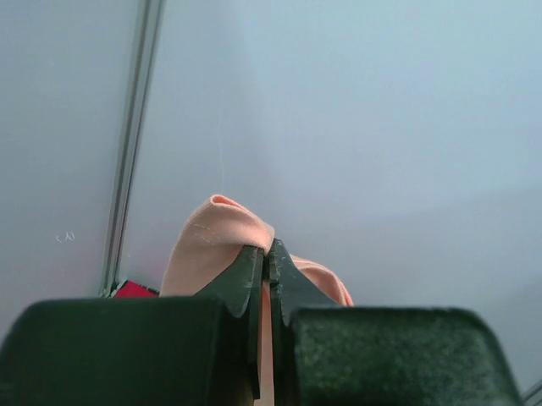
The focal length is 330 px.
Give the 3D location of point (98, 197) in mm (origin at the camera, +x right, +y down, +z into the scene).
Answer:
(-356, -18, 673)

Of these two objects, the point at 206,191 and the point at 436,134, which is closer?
the point at 436,134

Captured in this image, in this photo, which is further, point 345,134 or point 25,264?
point 345,134

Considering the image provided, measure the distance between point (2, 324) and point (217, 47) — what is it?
58.1cm

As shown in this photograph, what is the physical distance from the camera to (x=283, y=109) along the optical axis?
24.82 inches

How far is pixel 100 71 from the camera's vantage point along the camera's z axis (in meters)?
0.528

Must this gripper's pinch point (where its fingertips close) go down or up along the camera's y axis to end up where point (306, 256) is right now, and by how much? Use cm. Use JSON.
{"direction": "down", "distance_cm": 10.0}

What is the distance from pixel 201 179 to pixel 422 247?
1.677 ft

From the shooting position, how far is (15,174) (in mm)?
433

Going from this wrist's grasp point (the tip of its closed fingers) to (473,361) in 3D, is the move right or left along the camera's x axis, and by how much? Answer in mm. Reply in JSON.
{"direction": "right", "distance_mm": 21}

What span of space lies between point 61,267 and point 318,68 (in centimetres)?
61.0

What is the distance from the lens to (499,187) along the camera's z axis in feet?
2.134

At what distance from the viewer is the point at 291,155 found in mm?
671

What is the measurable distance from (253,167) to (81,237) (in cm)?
37.7

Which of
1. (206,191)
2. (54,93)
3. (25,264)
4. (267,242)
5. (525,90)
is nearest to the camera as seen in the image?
(267,242)

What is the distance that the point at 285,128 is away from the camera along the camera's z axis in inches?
25.46

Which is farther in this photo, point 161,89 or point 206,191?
point 206,191

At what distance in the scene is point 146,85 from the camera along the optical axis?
0.634 meters

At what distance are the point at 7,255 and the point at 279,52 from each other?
536 millimetres

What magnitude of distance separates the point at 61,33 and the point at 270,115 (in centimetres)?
34.9

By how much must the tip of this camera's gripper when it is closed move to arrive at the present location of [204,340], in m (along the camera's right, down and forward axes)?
(-0.005, -0.005, -0.114)

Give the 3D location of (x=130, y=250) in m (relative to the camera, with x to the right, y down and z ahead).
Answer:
(-0.361, 0.114, 0.840)

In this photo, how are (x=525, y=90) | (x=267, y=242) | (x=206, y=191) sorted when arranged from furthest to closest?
(x=206, y=191), (x=525, y=90), (x=267, y=242)

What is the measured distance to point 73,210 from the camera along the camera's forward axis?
597 millimetres

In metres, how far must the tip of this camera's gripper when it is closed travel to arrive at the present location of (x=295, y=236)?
0.613

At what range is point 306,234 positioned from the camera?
753 mm

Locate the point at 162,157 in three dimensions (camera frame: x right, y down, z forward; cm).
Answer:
(-23.7, -10.4, 70.9)
